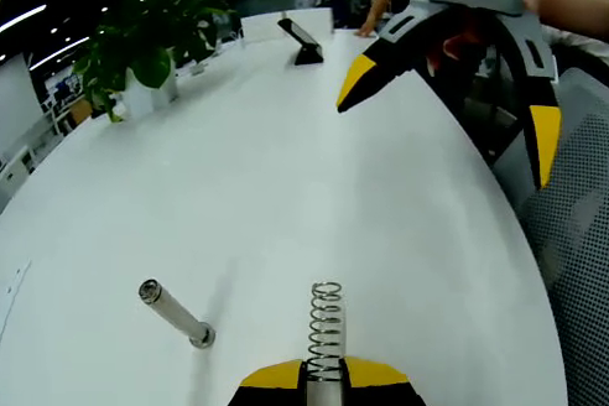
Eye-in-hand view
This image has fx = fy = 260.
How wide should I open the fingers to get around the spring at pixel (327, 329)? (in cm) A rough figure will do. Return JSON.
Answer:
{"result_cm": 2}
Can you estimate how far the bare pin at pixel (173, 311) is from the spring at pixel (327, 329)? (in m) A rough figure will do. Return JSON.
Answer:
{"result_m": 0.08}
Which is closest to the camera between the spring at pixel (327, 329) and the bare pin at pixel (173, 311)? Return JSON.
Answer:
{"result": "bare pin"}
